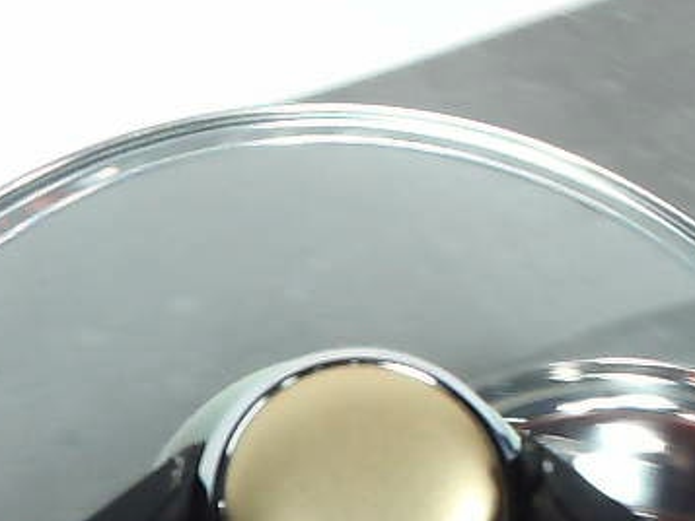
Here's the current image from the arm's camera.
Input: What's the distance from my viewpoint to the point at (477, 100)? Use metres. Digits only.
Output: 0.779
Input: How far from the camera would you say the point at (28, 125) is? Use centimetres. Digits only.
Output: 73.8
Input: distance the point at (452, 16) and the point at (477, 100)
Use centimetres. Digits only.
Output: 8.7
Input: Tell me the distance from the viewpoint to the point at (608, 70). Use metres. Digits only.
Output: 0.783
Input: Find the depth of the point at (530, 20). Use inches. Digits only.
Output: 33.3
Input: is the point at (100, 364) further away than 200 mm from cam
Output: yes
